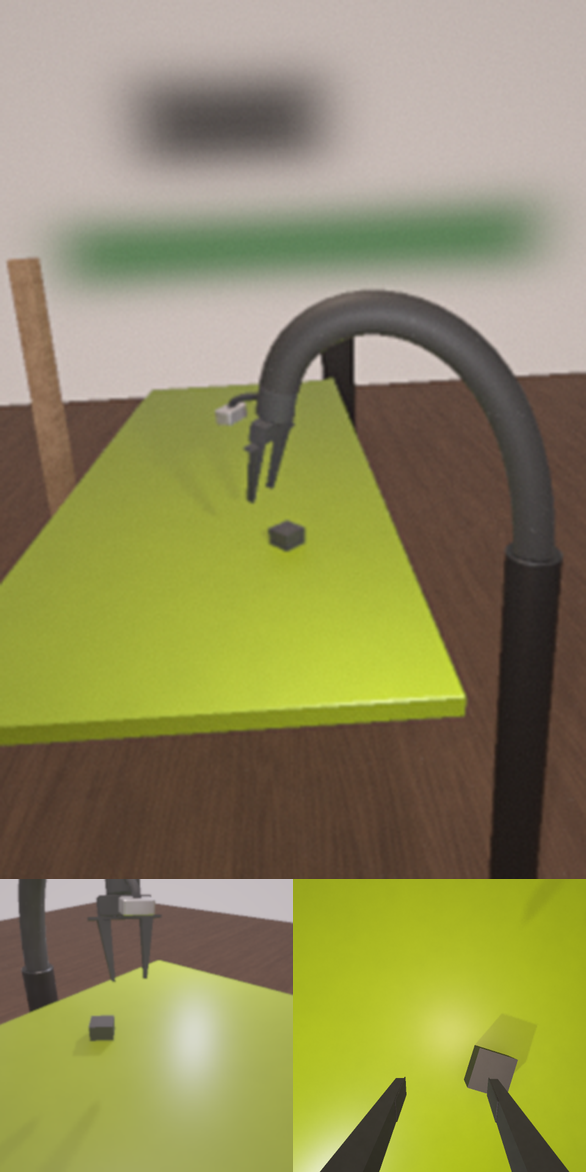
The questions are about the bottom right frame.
Give me the depth of the block at column 489, row 1068.
A: 16.8 in
B: 8.2 in
B
Give me the depth of the spot at pixel column 573, row 887.
A: 14.6 in
B: 22.7 in
C: 9.4 in
C
Give me the depth of the spot at pixel column 372, row 1044.
A: 15.6 in
B: 42.3 in
C: 9.5 in
D: 25.7 in
C
Give me the depth of the spot at pixel column 491, row 1122.
A: 17.9 in
B: 9.5 in
B
Give me the depth of the spot at pixel column 519, row 1035.
A: 14.2 in
B: 9.5 in
B
Give me the depth of the spot at pixel column 409, row 992.
A: 9.5 in
B: 5.8 in
A
Compute the depth of the spot at pixel column 470, row 1158 in camera coordinates.
A: 4.9 in
B: 18.2 in
C: 2.6 in
D: 9.5 in
D
